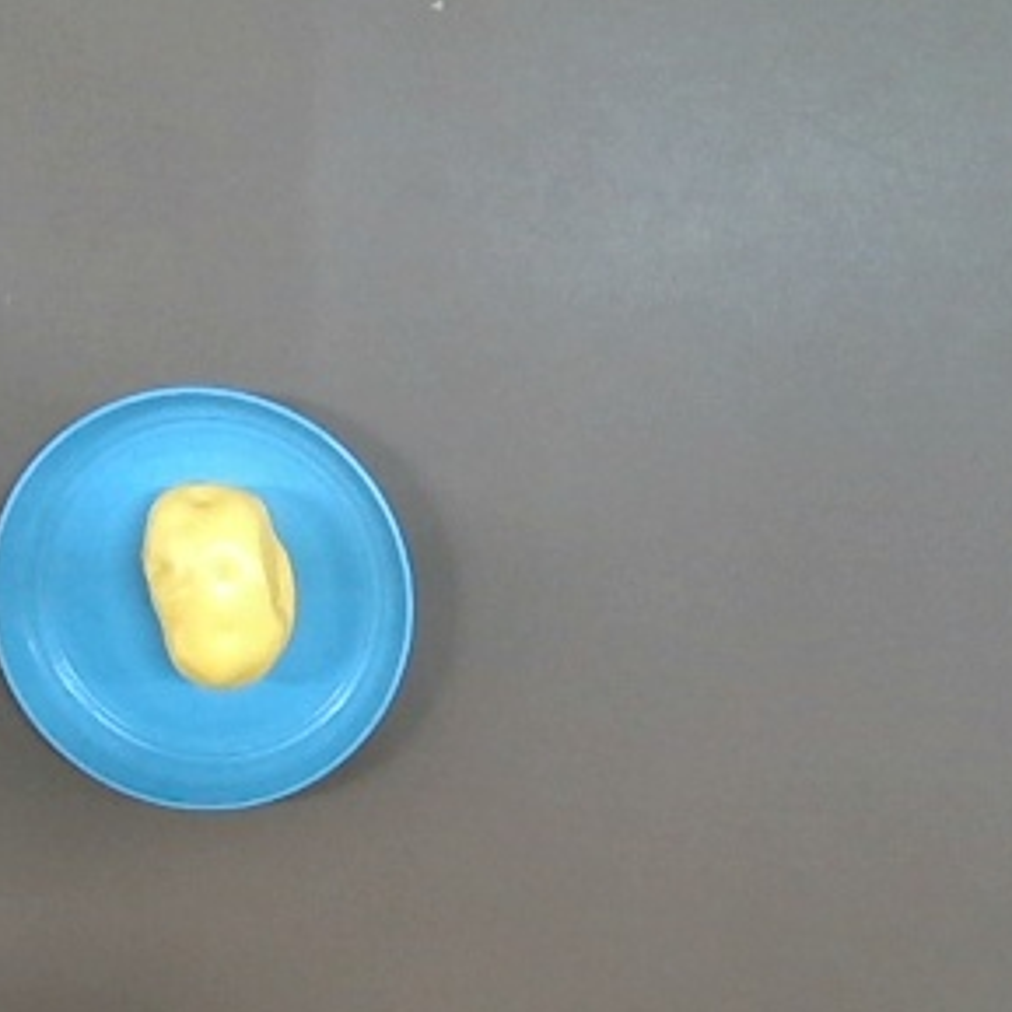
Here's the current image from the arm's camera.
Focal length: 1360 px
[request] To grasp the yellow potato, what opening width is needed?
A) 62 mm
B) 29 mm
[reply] A
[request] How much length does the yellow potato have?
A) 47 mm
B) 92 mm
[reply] B
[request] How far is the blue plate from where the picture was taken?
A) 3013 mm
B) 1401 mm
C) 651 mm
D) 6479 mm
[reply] C
